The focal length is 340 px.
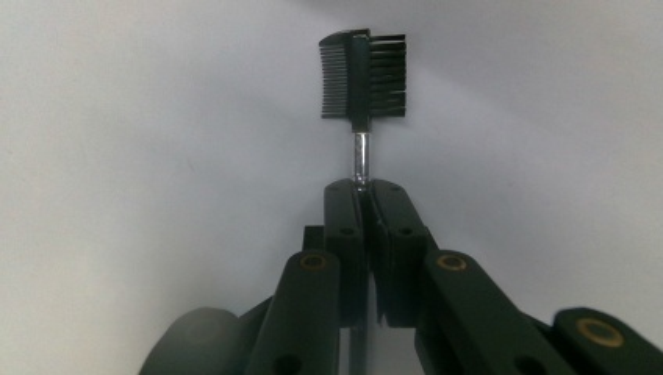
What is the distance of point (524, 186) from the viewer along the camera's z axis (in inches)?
4.18

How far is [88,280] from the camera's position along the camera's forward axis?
0.118m

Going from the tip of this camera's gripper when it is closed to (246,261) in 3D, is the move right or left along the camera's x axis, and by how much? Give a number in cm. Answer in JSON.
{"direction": "left", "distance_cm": 3.7}

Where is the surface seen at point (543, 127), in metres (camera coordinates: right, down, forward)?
(0.065, -0.018, 0.103)

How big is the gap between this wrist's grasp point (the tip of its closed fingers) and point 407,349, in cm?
5.1

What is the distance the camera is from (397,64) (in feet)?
0.327

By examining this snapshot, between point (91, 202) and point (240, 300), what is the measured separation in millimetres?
60

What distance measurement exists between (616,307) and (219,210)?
13.5cm

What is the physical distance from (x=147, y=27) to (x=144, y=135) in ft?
0.108

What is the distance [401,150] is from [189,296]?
0.087m

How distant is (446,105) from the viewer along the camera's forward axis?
0.339ft

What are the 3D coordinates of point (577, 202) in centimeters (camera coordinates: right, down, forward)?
(7.8, 0.5, 10.6)

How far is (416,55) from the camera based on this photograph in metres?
0.101

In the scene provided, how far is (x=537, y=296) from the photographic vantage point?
112mm

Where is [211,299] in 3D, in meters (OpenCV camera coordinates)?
(-0.041, 0.039, 0.117)

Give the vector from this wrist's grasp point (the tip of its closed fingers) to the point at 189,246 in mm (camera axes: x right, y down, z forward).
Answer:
(-56, 14, 2)

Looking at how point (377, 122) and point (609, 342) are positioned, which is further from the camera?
point (377, 122)

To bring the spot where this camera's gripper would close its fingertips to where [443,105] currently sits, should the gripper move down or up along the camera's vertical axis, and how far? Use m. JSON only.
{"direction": "up", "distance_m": 0.031}

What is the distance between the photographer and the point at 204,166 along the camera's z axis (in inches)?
4.31

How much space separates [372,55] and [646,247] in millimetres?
106

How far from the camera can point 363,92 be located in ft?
0.287

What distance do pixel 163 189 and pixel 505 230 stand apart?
0.112 meters

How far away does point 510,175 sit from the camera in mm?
106

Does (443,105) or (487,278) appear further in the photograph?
(443,105)

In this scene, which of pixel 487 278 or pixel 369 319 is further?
pixel 369 319
